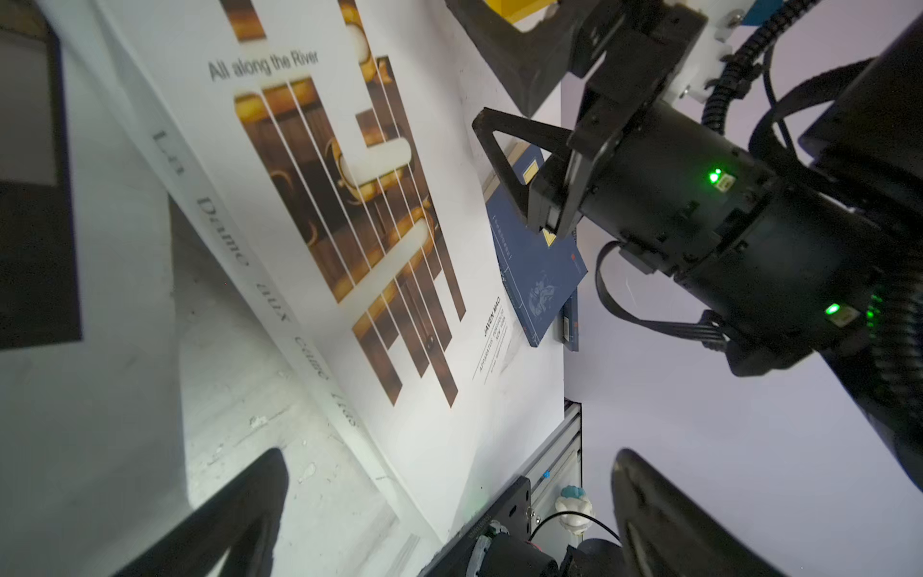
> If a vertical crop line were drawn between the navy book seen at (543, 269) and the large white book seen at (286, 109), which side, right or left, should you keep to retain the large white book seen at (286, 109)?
left
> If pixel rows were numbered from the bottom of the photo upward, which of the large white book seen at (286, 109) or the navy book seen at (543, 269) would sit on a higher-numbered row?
the large white book
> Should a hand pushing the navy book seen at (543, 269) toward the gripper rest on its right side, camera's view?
yes
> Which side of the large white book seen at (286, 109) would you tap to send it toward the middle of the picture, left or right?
left
